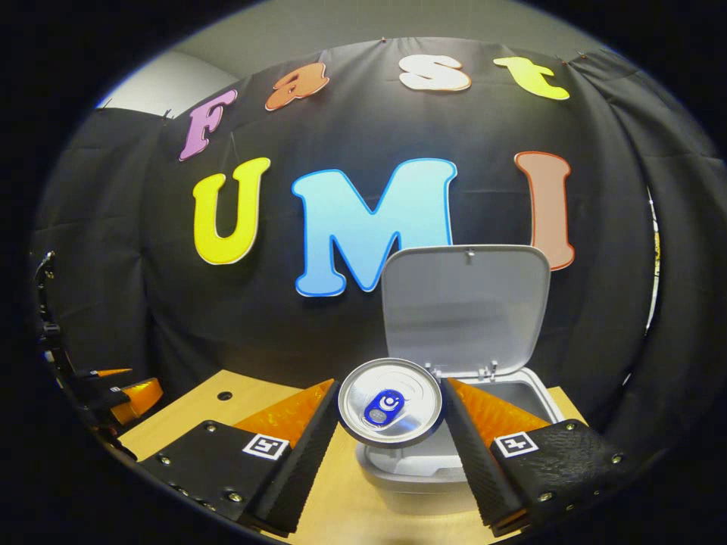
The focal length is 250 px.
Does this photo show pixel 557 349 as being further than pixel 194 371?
No

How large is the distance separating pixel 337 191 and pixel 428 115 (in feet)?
0.964

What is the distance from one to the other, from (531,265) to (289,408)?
0.849ft

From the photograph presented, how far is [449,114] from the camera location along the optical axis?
412 mm

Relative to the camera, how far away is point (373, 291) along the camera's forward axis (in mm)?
495

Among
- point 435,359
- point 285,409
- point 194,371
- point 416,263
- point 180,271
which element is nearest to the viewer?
point 285,409

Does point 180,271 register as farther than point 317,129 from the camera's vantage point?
Yes

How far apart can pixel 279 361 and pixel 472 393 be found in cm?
62.2

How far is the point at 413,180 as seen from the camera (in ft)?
1.434

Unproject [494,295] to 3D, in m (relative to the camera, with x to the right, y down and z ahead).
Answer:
(0.142, 0.028, 0.234)

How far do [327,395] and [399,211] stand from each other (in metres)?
0.400

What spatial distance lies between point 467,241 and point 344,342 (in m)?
0.371

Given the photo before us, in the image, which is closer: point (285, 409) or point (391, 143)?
point (285, 409)

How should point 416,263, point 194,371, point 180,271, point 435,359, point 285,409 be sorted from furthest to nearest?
1. point 194,371
2. point 180,271
3. point 435,359
4. point 416,263
5. point 285,409

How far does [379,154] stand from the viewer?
458mm

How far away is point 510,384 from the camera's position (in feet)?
0.814

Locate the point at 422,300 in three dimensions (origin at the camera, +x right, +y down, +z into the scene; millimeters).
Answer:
(65, 36, 260)

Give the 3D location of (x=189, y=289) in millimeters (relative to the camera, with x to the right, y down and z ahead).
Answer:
(-558, 55, 624)

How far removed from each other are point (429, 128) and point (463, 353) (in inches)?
19.71

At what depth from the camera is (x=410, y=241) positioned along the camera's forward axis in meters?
0.449

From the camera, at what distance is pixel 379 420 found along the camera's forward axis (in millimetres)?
110

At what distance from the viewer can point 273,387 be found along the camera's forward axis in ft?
2.113

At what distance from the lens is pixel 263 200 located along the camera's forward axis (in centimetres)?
53.6
